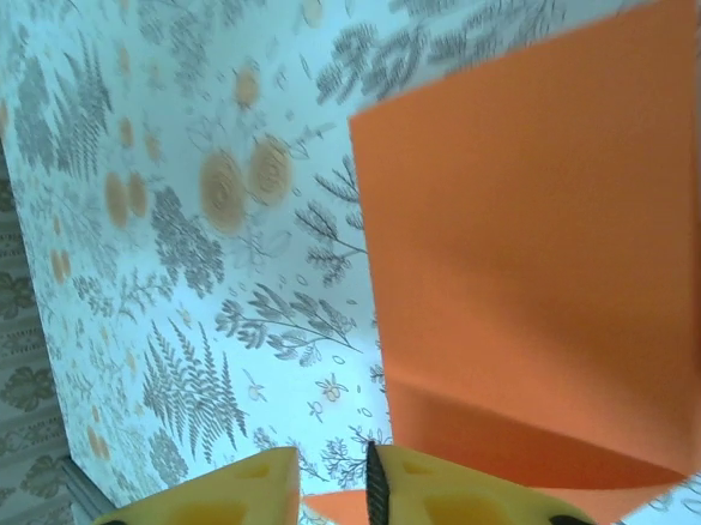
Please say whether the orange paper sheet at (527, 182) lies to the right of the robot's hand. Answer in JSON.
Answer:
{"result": true}
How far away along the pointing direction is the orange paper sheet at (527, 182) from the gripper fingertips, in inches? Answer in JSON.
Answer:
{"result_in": 1.9}
